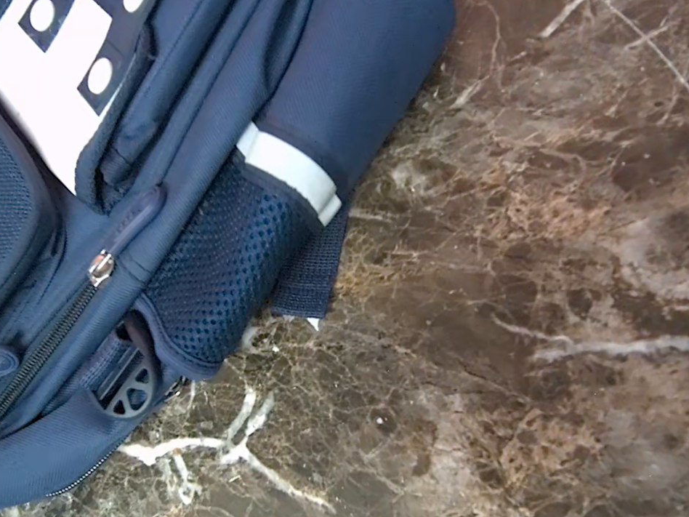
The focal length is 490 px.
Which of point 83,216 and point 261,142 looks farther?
point 83,216

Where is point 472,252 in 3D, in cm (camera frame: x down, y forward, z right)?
(0.0, 19.3, 4.8)

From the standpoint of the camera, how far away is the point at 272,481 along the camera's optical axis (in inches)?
7.25

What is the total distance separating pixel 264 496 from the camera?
0.601ft

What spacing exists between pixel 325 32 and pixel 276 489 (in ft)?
0.506

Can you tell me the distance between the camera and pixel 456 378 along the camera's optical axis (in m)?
0.179

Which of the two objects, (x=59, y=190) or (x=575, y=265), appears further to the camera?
(x=59, y=190)

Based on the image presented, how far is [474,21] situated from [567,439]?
0.160 meters

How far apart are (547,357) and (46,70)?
24.1 centimetres

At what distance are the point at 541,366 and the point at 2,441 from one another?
21.0 cm

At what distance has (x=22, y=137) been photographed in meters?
0.222

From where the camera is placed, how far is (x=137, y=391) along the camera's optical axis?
0.573 feet

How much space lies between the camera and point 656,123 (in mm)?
190

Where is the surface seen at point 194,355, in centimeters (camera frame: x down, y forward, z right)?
(3.3, 17.0, -5.4)

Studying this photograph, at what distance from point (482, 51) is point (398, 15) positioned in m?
0.060

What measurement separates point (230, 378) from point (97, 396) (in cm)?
5.4

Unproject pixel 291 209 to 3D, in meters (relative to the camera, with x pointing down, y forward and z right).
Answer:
(-0.014, 0.163, -0.018)

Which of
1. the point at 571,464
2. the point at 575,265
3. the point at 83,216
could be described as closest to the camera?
the point at 571,464

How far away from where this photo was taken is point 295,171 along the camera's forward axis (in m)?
0.161

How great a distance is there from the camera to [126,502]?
199 mm

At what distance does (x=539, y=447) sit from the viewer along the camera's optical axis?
0.164m

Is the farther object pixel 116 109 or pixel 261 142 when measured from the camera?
pixel 116 109

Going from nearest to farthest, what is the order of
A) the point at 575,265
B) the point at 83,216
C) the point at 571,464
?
the point at 571,464, the point at 575,265, the point at 83,216
